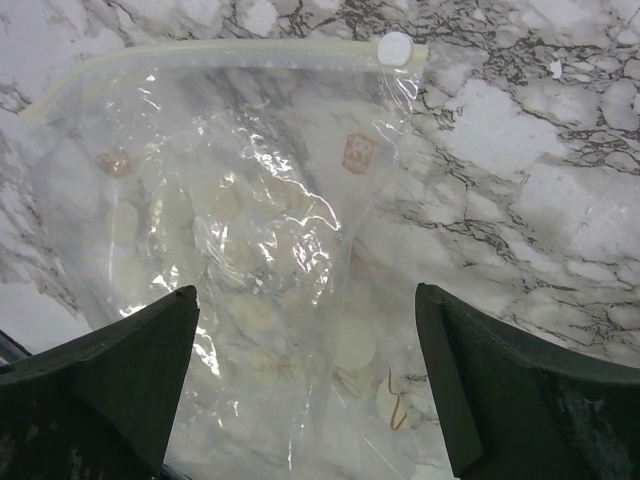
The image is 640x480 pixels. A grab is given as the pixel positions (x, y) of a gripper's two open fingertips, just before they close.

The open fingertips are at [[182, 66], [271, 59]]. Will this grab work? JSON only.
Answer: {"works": false, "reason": "too_narrow"}

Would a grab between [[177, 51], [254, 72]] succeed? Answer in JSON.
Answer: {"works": false, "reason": "too_narrow"}

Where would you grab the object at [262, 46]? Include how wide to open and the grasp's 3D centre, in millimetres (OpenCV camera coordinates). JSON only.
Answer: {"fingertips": [[206, 93], [207, 30]], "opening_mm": 34, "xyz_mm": [-68, -106, 228]}

